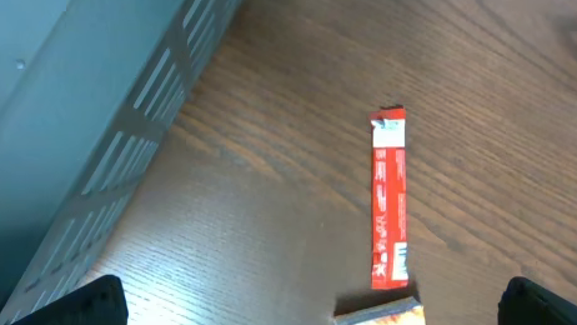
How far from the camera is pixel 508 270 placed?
0.371 m

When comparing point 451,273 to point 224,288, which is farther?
point 451,273

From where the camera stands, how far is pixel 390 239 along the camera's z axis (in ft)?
1.143

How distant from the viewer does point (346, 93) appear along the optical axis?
358mm

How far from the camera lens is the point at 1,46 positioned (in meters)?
0.301

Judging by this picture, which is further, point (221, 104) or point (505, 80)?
point (505, 80)

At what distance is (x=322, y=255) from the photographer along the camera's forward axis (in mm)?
350

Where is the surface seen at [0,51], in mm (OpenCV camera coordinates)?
(-208, -80, 301)

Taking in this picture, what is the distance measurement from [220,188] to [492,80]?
0.273 m

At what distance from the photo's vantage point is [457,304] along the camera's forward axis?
364 mm

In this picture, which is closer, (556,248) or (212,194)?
(212,194)

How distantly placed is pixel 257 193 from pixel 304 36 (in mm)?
142

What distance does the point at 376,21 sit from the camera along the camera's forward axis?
0.365 meters

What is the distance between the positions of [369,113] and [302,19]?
0.333 feet

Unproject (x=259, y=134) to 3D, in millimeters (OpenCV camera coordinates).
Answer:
(-24, -24, 347)

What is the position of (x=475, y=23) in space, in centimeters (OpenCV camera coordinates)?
(17.9, -13.4, 37.7)

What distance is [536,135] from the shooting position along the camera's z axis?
380 millimetres

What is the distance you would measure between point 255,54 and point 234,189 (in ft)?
0.383

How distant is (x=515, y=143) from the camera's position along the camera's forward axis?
377 mm

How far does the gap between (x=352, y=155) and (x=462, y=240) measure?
0.130 m

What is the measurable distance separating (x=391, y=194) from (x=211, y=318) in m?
0.183
